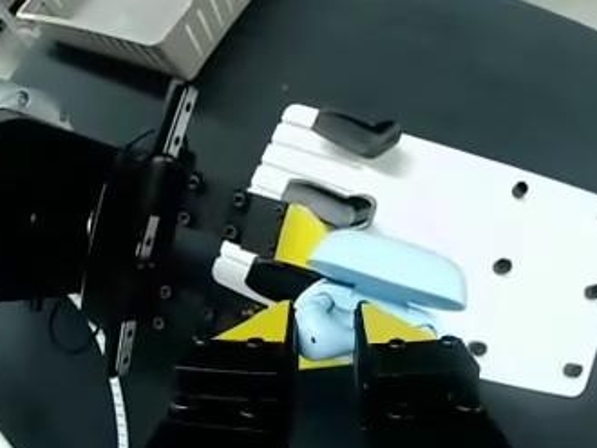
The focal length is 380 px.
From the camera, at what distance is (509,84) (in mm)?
284

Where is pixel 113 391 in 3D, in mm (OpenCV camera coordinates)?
(-163, 153, 287)

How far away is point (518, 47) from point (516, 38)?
0.039 ft

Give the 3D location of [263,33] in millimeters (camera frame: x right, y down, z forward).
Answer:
(-39, -193, 354)

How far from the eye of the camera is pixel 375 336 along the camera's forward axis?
95 mm

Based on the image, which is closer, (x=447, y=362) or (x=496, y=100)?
(x=447, y=362)

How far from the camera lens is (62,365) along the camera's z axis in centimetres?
30.5

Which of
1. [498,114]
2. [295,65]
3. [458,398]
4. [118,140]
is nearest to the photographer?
[458,398]

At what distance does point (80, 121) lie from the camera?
379 millimetres

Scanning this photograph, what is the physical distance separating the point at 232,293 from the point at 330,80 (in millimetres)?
201

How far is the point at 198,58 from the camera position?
345 millimetres

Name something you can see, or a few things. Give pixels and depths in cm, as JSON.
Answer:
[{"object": "open lid", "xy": [388, 270], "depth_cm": 11.1}, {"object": "small pale blue earbud", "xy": [321, 331], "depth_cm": 11.0}]

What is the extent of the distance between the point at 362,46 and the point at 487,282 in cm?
23.7

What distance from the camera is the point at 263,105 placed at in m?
0.329

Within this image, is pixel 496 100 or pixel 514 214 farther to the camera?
pixel 496 100

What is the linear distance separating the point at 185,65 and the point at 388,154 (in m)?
0.211

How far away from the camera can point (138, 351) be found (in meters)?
0.294

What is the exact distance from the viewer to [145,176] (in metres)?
0.141
